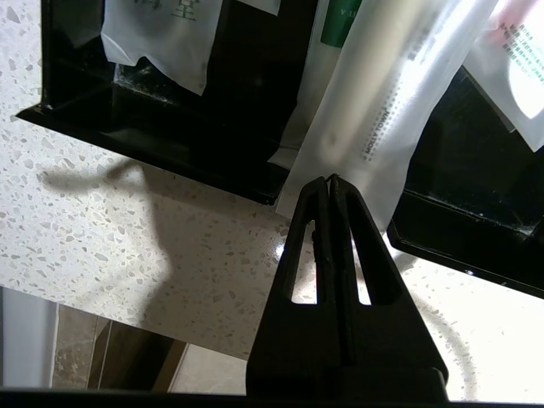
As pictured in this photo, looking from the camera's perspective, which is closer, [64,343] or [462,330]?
[462,330]

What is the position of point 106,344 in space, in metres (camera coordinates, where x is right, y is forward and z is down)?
(-0.313, 0.718, 0.268)

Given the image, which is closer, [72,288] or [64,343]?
[72,288]

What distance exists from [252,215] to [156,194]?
0.157 ft

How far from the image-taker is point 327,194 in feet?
0.391

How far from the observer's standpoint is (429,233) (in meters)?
0.135

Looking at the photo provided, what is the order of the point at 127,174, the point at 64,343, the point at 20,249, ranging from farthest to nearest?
the point at 64,343 > the point at 20,249 > the point at 127,174

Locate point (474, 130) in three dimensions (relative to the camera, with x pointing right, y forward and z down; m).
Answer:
(0.082, 0.143, -0.030)

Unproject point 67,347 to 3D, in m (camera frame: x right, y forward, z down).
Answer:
(-0.341, 0.636, 0.241)

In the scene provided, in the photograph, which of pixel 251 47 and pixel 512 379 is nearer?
pixel 251 47

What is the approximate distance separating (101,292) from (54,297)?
0.030m

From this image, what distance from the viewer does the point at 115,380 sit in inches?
36.05

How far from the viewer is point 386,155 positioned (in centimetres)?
11.9

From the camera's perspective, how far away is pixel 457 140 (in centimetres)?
14.6

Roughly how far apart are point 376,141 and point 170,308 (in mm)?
159

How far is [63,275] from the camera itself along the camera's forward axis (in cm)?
21.5

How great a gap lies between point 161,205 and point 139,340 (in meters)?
1.046

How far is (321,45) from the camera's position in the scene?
0.412ft

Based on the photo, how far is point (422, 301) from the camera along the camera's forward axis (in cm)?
19.6

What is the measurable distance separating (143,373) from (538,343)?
1.218 m

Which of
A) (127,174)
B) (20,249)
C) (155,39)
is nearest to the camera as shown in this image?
(155,39)

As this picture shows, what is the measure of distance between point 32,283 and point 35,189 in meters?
0.064

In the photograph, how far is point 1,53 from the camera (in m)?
0.163
